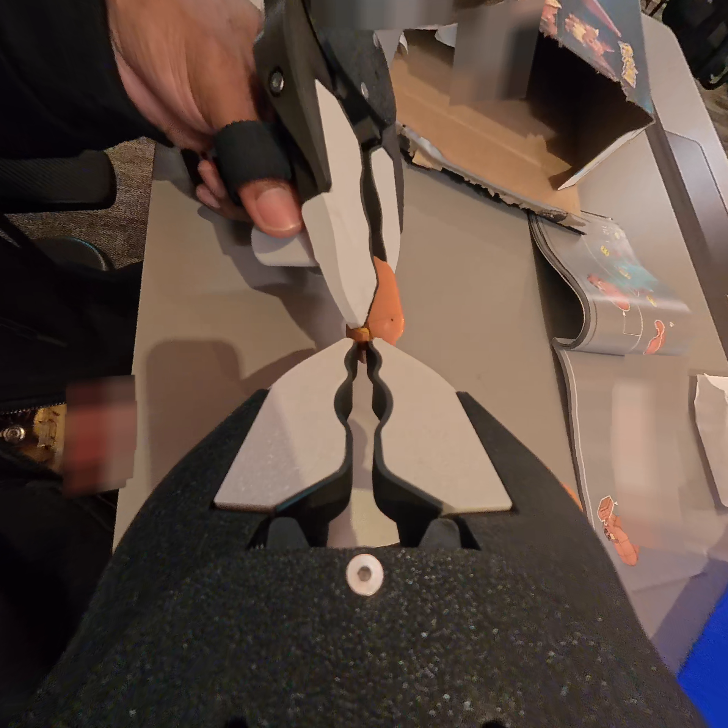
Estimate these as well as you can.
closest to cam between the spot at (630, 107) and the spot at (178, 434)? the spot at (178, 434)
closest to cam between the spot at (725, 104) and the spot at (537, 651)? the spot at (537, 651)
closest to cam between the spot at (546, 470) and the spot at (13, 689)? the spot at (546, 470)
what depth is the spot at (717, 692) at 8.0 inches
